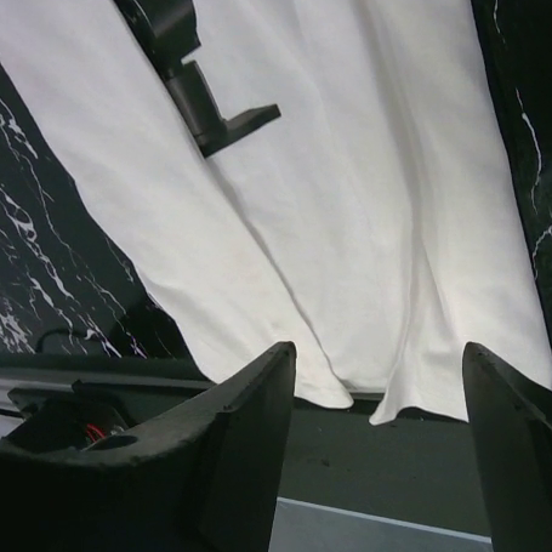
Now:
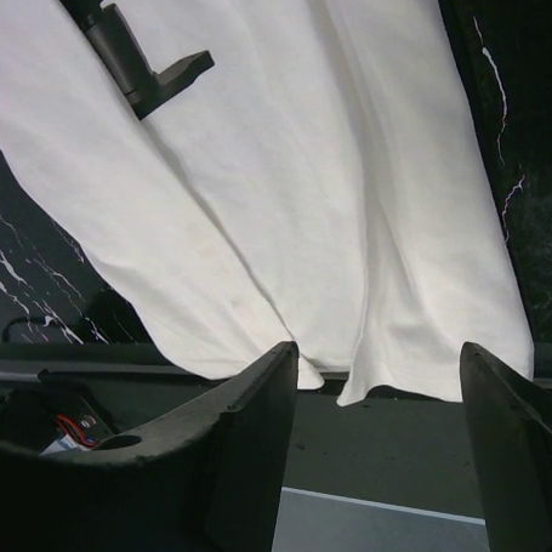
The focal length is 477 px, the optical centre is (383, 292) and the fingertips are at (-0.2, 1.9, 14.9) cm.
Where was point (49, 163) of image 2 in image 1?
[116, 193]
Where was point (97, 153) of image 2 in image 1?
[162, 186]
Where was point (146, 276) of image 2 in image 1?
[192, 296]
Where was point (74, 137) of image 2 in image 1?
[143, 171]
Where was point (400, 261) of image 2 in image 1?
[437, 294]
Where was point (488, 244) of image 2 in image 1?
[519, 281]
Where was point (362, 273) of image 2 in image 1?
[401, 303]
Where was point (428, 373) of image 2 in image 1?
[456, 395]
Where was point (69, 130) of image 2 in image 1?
[139, 165]
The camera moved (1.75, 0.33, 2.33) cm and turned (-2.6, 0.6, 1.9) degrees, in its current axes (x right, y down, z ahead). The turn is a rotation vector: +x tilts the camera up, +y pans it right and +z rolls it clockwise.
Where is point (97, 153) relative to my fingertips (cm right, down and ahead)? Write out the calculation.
Match in image 1: (162, 186)
Lens distortion: small
With the camera's turn undone = (162, 186) rotated by (2.6, -0.6, -1.9) degrees = (150, 170)
Shift in x = 150 - 97 = 53 px
Pixels from centre = 150 - 383 = -233 px
Depth = (focal length * move right - pixels from centre * move ahead) / shift = (477 * 1.75 - (-233) * 2.33) / 53 = (834.75 - (-542.89)) / 53 = 1377.64 / 53 = 26.0 cm
Right of the camera ~ -15.8 cm
Down from the camera ~ -7.7 cm
Offset = (right, down, depth) - fingertips = (-15.8, -7.7, 26.0) - (-0.2, 1.9, 14.9) = (-15.6, -9.6, 11.1) cm
Would the fingertips close on that exact spot? no
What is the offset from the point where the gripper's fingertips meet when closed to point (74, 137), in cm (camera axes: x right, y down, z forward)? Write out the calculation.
Match in image 1: (143, 171)
Lens distortion: small
With the camera's turn undone = (143, 171) rotated by (2.6, -0.6, -1.9) degrees = (129, 155)
Shift in x = 129 - 74 = 55 px
Pixels from centre = 129 - 383 = -254 px
Depth = (focal length * move right - pixels from centre * move ahead) / shift = (477 * 1.75 - (-254) * 2.33) / 55 = (834.75 - (-591.82)) / 55 = 1426.57 / 55 = 25.9 cm
Right of the camera ~ -17.0 cm
Down from the camera ~ -8.6 cm
Offset = (right, down, depth) - fingertips = (-17.0, -8.6, 25.9) - (-0.2, 1.9, 14.9) = (-16.8, -10.5, 11.0) cm
Would the fingertips close on that exact spot? no
